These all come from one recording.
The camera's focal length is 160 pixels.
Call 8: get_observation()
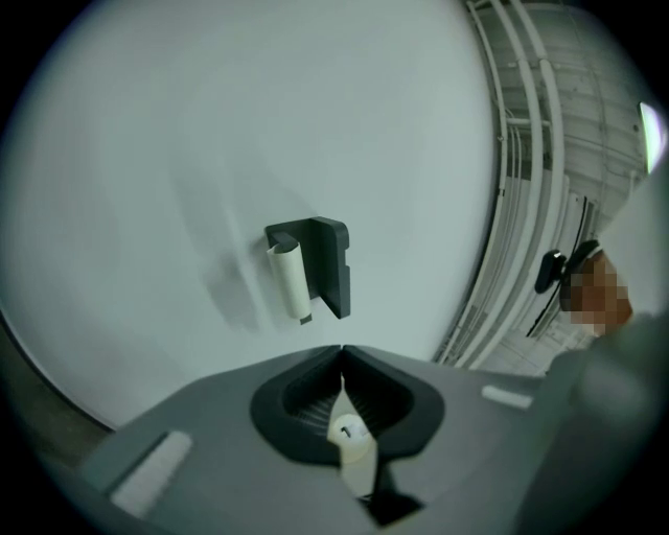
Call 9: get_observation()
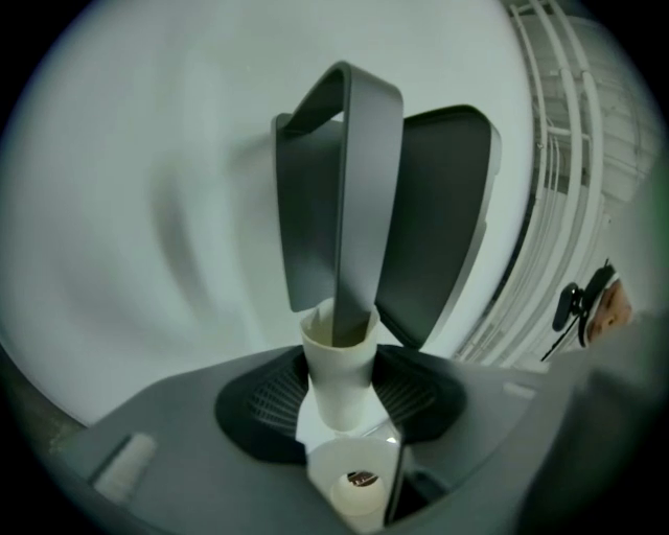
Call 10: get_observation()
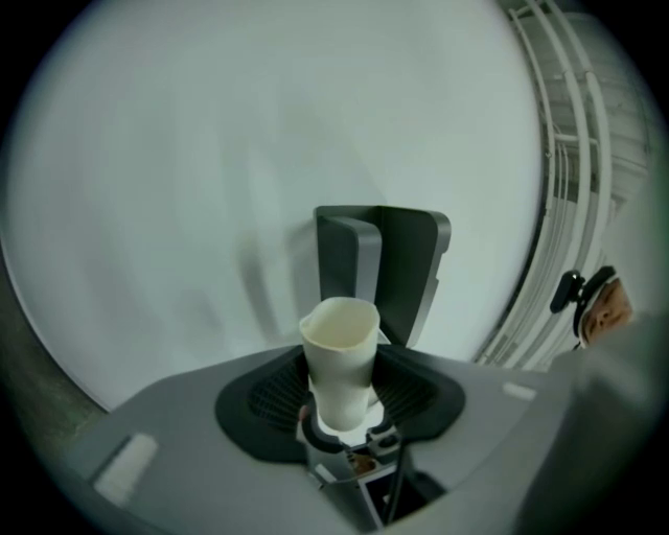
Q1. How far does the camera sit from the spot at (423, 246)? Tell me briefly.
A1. 0.127 m from the camera.

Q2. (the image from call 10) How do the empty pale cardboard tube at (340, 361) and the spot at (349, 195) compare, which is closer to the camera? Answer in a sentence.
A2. The empty pale cardboard tube at (340, 361) is the nearer one.

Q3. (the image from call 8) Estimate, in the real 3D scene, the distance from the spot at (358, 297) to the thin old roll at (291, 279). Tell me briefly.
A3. It's about 0.209 m.

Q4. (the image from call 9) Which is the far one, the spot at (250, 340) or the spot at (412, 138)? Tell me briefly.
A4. The spot at (250, 340) is more distant.

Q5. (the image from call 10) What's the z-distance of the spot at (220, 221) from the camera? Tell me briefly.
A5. It's roughly 0.134 m from the lens.

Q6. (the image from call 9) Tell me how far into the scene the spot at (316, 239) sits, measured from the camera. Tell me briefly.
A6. Estimated at 0.117 m.

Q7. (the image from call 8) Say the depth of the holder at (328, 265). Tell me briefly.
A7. Approximately 0.250 m.

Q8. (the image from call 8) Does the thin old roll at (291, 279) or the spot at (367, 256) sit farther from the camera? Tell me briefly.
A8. The spot at (367, 256) is the more distant one.

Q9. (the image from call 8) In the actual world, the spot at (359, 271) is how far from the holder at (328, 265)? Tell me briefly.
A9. Around 0.098 m.

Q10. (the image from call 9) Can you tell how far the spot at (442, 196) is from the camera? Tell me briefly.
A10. Maybe 0.072 m.

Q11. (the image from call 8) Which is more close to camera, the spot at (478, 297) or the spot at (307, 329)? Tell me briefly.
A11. Looks like the spot at (307, 329).

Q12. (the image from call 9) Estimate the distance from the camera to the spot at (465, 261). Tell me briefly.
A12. Estimated at 0.069 m.

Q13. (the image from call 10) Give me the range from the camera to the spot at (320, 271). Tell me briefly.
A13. Somewhere near 0.181 m.

